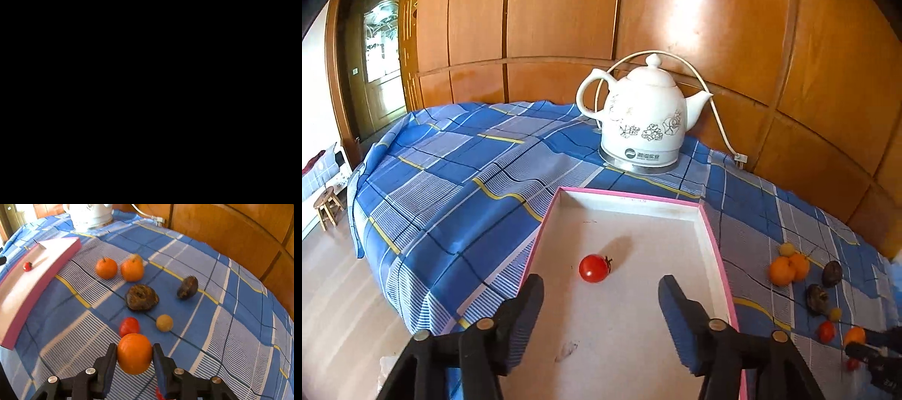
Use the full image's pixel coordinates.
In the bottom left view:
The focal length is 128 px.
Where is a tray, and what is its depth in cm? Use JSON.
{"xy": [39, 284], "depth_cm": 18.6}
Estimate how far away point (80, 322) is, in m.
0.177
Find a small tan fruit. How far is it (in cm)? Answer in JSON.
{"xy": [164, 323], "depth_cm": 16.5}
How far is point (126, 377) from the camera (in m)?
0.142
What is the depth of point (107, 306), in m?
0.194
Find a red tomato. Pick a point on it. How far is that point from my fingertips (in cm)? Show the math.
Where the fingertips would meet: at (135, 347), depth ≈ 12.9 cm
Red tomato: at (129, 326), depth ≈ 15.8 cm
Forward = object depth − fingertip depth = 15.8 − 12.9 = 2.9 cm
Right of the fingertips ≈ -0.7 cm
Down from the fingertips ≈ -1.9 cm
Distance = √(forward² + right² + down²) = √(2.9² + (-0.7)² + (-1.9)²) = 3.5 cm
